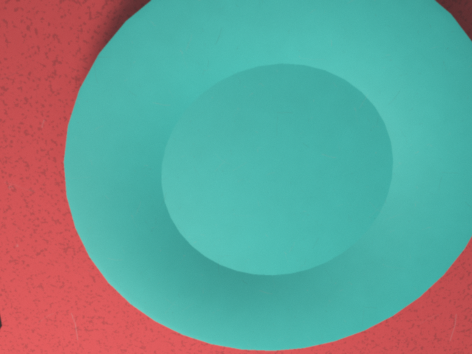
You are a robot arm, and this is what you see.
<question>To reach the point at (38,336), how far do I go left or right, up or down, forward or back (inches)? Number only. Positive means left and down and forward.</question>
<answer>[4.1, 4.3, 4.6]</answer>
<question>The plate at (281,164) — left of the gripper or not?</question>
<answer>No</answer>
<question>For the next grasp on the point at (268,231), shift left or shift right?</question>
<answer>right</answer>
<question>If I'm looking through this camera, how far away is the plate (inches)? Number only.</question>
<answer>7.8</answer>
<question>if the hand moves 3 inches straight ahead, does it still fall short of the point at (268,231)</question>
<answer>Yes</answer>
